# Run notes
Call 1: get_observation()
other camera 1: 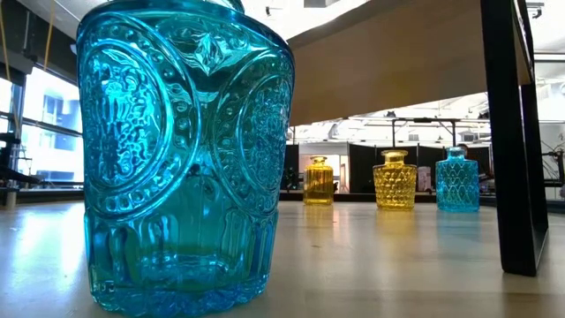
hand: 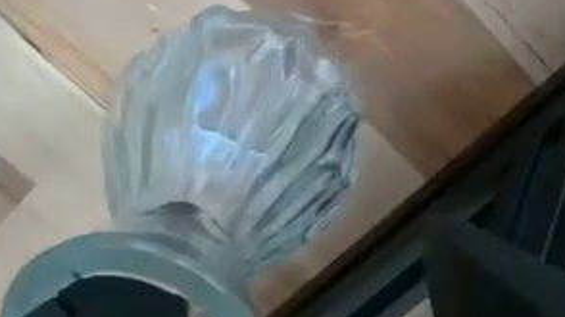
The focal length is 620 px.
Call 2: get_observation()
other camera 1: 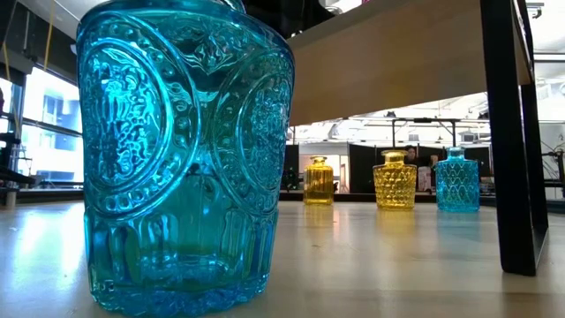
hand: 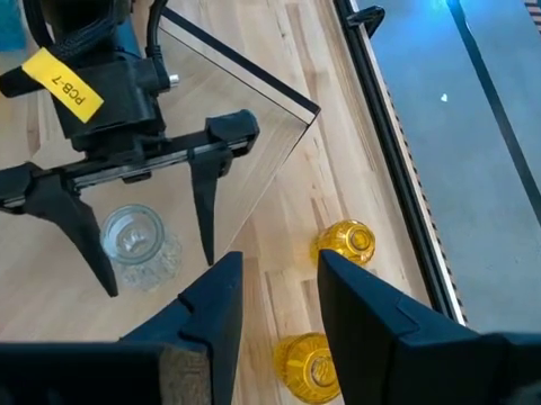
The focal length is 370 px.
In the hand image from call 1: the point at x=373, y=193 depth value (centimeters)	20.3
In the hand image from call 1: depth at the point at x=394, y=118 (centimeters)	19.2
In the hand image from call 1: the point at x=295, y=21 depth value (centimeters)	17.8
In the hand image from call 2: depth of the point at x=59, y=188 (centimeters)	21.6
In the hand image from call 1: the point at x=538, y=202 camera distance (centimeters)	15.9
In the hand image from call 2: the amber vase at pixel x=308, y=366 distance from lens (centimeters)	38.7
